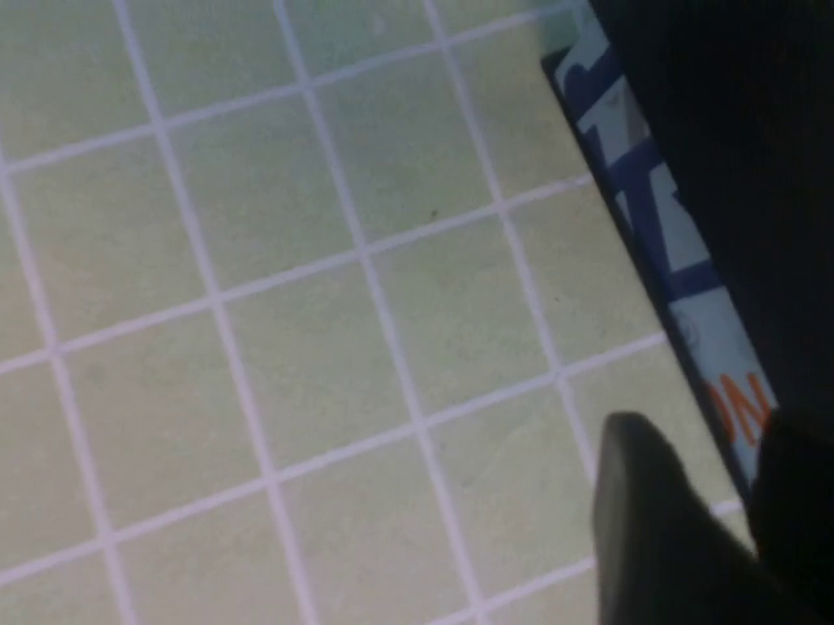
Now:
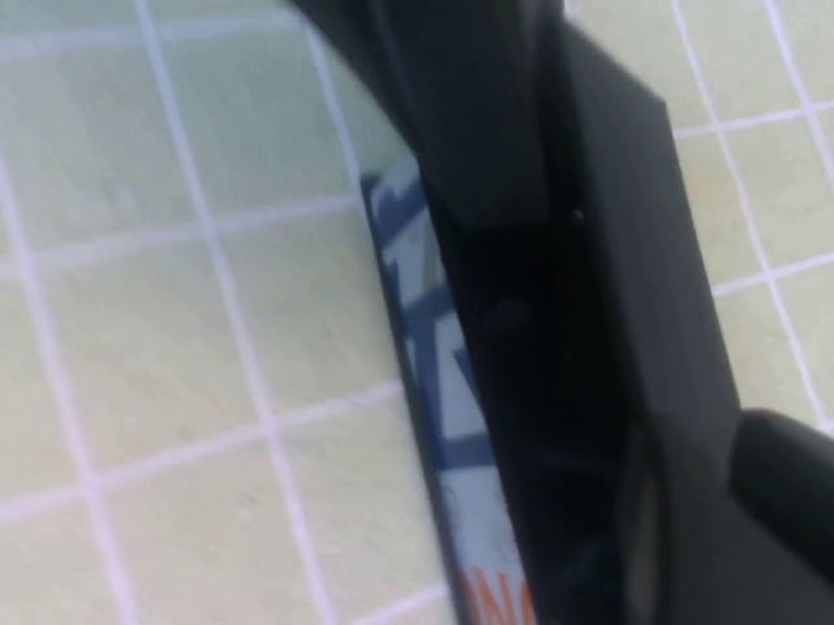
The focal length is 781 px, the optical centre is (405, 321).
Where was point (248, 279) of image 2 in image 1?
[480, 85]
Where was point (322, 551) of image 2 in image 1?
[556, 309]
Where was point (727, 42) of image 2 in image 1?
out of view
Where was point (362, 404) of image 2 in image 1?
[583, 188]
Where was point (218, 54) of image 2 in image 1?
out of view
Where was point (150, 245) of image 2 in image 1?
[400, 61]
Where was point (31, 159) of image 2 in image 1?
out of view
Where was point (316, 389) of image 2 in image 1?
[542, 177]
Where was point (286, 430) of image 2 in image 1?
[519, 211]
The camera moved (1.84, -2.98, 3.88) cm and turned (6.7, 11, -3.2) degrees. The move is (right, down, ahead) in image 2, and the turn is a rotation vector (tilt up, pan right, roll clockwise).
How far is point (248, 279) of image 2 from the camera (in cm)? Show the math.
In image 1: (480, 85)
Lens distortion: small
With the camera's turn undone = (480, 85) rotated by (-6.7, -11, 3.2) degrees = (340, 182)
Shift in y = 182 − 279 = -97 px
Pixels from centre = 182 − 321 = -139 px
Depth = (focal length × move down − pixels from centre × move ahead) / shift = (781 × (-2.98) − (-139) × 3.88) / (-97) = (-2327.38 − (-539.32)) / (-97) = -1788.06 / (-97) = 18.4 cm
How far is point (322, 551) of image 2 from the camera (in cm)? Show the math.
In image 1: (556, 309)
Lens distortion: small
With the camera's turn undone = (556, 309) rotated by (-6.7, -11, 3.2) degrees = (402, 404)
Shift in y = 404 − 551 = -147 px
Pixels from centre = 404 − 321 = 83 px
Depth = (focal length × move down − pixels from centre × move ahead) / shift = (781 × (-2.98) − 83 × 3.88) / (-147) = (-2327.38 − 322.04) / (-147) = -2649.42 / (-147) = 18.0 cm
